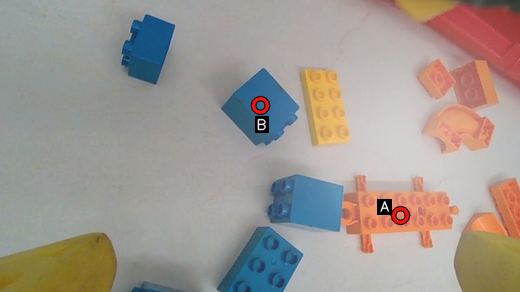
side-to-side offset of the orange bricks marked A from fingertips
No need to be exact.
93 mm right
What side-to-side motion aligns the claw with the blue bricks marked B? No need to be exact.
15 mm left
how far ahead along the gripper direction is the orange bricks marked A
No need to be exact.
142 mm
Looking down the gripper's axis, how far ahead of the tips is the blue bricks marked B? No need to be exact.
142 mm
